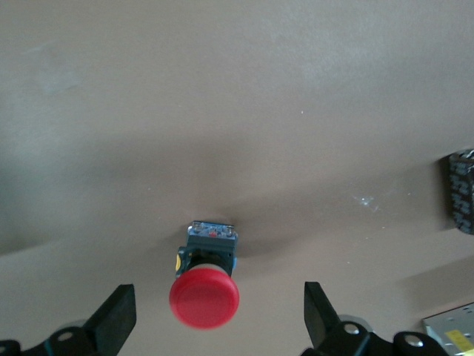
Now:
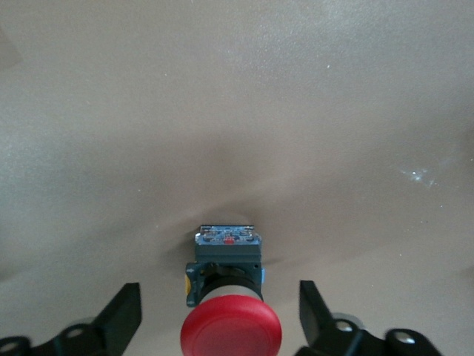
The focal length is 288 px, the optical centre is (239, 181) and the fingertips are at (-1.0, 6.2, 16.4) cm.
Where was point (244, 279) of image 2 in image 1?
[219, 261]
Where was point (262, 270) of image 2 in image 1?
[234, 258]
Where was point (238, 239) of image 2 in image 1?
[219, 234]
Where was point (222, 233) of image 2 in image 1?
[209, 228]
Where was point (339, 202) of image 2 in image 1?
[302, 215]
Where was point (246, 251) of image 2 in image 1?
[224, 243]
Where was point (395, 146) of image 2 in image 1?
[349, 177]
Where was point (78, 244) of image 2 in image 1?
[97, 224]
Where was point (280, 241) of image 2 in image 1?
[253, 240]
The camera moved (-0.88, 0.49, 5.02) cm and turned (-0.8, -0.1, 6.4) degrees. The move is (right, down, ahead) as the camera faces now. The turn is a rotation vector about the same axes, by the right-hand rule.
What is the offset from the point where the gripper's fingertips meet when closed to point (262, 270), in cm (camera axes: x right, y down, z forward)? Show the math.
Match in image 1: (234, 258)
Lens distortion: small
Corrected for the turn = (234, 258) rotated by (0.8, 0.1, -6.4) degrees = (243, 254)
Shift in x = 243 - 262 = -19 px
Pixels from centre = 243 - 239 = 4 px
Depth = (focal length * move right - pixels from centre * move ahead) / shift = (288 * (-0.88) - 4 * 5.02) / (-19) = (-253.44 - 20.08) / (-19) = -273.52 / (-19) = 14.4 cm
Right of the camera = (x - centre x) * depth / focal length = (262 - 239) * 14.4 / 288 = 1.1 cm
Down from the camera = (y - centre y) * depth / focal length = (270 - 181) * 14.4 / 288 = 4.5 cm
Offset = (right, down, depth) - fingertips = (1.1, 4.5, 14.4) - (-1.0, 6.2, 16.4) = (2.1, -1.7, -2.0) cm
Between the fingers? no
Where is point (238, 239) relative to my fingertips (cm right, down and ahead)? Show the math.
Match in image 1: (219, 234)
Lens distortion: small, but the parallax is too slight for a reliable depth
Estimated depth ~ 15.6 cm
Right of the camera = (x - centre x) * depth / focal length = (238 - 239) * 15.6 / 288 = -0.1 cm
Down from the camera = (y - centre y) * depth / focal length = (239 - 181) * 15.6 / 288 = 3.1 cm
Offset = (right, down, depth) - fingertips = (-0.1, 3.1, 15.6) - (-1.0, 6.2, 16.4) = (0.9, -3.1, -0.8) cm
Between the fingers? no
